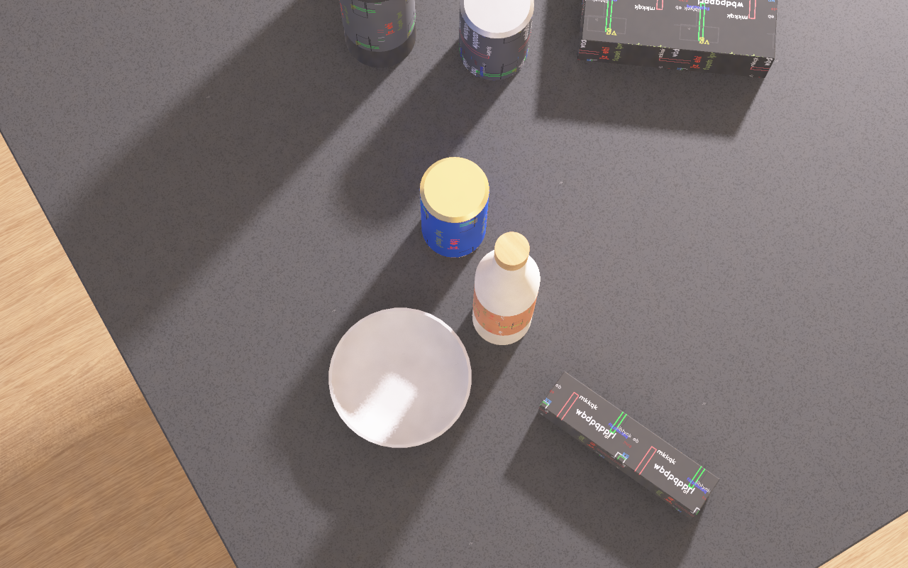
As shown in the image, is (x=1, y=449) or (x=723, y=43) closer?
(x=723, y=43)

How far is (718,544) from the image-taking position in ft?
4.623

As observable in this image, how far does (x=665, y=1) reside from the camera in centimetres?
151.2

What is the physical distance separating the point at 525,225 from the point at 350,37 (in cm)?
26.5

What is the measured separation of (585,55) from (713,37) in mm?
134

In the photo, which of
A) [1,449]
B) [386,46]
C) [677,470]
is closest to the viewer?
[677,470]

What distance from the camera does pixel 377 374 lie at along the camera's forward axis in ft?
4.753

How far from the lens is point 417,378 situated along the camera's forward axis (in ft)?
4.750

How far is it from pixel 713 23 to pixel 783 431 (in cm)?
42.4

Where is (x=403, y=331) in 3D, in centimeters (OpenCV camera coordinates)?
(-5.0, 4.7, 145.2)

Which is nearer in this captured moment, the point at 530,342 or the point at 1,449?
the point at 530,342

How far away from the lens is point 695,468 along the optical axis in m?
1.393

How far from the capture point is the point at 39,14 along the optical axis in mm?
1557

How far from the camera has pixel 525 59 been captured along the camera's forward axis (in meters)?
1.533

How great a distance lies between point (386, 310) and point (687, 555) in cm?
37.7

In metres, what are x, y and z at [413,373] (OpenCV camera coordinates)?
(-0.041, 0.089, 1.449)

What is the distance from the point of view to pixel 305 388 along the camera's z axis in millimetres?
1449

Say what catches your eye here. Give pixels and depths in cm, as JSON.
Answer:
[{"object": "can", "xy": [494, 36], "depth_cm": 143.7}, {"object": "box", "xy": [628, 445], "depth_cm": 139.8}]
